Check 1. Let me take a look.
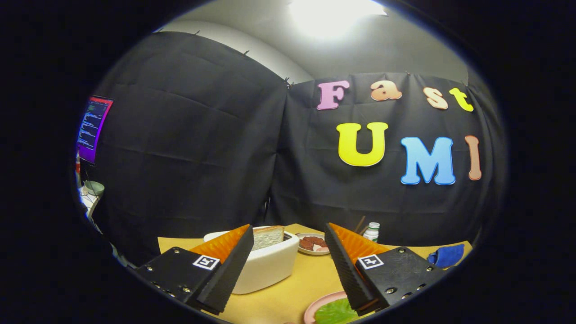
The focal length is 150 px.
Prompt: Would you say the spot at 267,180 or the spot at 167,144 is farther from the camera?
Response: The spot at 267,180.

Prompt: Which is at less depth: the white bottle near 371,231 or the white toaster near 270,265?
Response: The white toaster.

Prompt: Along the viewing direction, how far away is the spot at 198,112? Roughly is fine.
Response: 66 cm.

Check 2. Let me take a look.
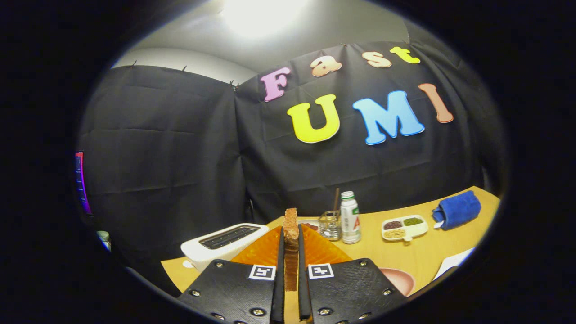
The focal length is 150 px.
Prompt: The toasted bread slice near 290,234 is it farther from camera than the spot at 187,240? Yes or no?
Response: No.

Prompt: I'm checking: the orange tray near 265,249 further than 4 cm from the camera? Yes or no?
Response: Yes.

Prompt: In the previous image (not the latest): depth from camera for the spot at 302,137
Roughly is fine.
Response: 102 cm.

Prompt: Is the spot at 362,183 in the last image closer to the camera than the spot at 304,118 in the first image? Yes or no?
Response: Yes.

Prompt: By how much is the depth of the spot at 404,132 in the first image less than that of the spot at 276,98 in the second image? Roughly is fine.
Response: 32 cm.

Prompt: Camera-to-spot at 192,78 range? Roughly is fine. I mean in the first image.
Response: 58 cm.

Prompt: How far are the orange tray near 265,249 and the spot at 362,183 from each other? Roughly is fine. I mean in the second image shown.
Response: 72 cm.

